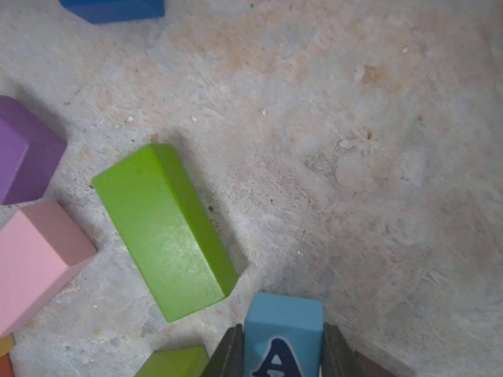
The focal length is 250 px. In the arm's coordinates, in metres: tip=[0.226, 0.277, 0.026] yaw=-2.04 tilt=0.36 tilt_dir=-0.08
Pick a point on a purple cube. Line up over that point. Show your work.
Purple cube: pixel (4, 145)
Going straight down, the gripper lands at: (284, 335)
Error right in the image ≈ -0.111 m
Error up in the image ≈ 0.067 m
Image right, in the arm's axes = (cos(yaw), sin(yaw)) = (cos(-2.04), sin(-2.04)) = (-0.452, -0.892)
Image up, in the arm's axes = (-sin(yaw), cos(yaw)) = (0.892, -0.452)
Move = error right · image right + error up · image up = -0.111 · (-0.452, -0.892) + 0.067 · (0.892, -0.452) = (0.110, 0.069) m
New position = tip + move = (0.226, 0.277) + (0.110, 0.069) = (0.336, 0.346) m
Length of the move = √(0.110² + 0.069²) = 0.130 m
Lined up to begin with (within 0.02 m)? 0.130 ≥ 0.02, so no
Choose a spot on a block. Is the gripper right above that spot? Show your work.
Block: pixel (284, 312)
Going straight down, the gripper lands at: (284, 335)
Error right in the image ≈ 0.001 m
Error up in the image ≈ 0.012 m
Image right, in the arm's axes = (cos(yaw), sin(yaw)) = (cos(-2.04), sin(-2.04)) = (-0.452, -0.892)
Image up, in the arm's axes = (-sin(yaw), cos(yaw)) = (0.892, -0.452)
Move = error right · image right + error up · image up = 0.001 · (-0.452, -0.892) + 0.012 · (0.892, -0.452) = (0.010, -0.006) m
New position = tip + move = (0.226, 0.277) + (0.010, -0.006) = (0.236, 0.271) m
Length of the move = √(0.010² + (-0.006)²) = 0.012 m
Lined up (within 0.02 m)? 0.012 < 0.02, so yes
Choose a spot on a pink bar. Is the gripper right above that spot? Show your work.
Pink bar: pixel (18, 268)
Going straight down, the gripper lands at: (284, 335)
Error right in the image ≈ -0.117 m
Error up in the image ≈ 0.018 m
Image right, in the arm's axes = (cos(yaw), sin(yaw)) = (cos(-2.04), sin(-2.04)) = (-0.452, -0.892)
Image up, in the arm's axes = (-sin(yaw), cos(yaw)) = (0.892, -0.452)
Move = error right · image right + error up · image up = -0.117 · (-0.452, -0.892) + 0.018 · (0.892, -0.452) = (0.069, 0.096) m
New position = tip + move = (0.226, 0.277) + (0.069, 0.096) = (0.295, 0.373) m
Length of the move = √(0.069² + 0.096²) = 0.118 m
Lined up (within 0.02 m)? 0.118 ≥ 0.02, so no
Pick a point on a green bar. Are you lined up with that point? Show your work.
Green bar: pixel (164, 230)
Going straight down, the gripper lands at: (284, 335)
Error right in the image ≈ -0.046 m
Error up in the image ≈ 0.037 m
Image right, in the arm's axes = (cos(yaw), sin(yaw)) = (cos(-2.04), sin(-2.04)) = (-0.452, -0.892)
Image up, in the arm's axes = (-sin(yaw), cos(yaw)) = (0.892, -0.452)
Move = error right · image right + error up · image up = -0.046 · (-0.452, -0.892) + 0.037 · (0.892, -0.452) = (0.054, 0.024) m
New position = tip + move = (0.226, 0.277) + (0.054, 0.024) = (0.280, 0.301) m
Length of the move = √(0.054² + 0.024²) = 0.059 m
Lined up (within 0.02 m)? 0.059 ≥ 0.02, so no
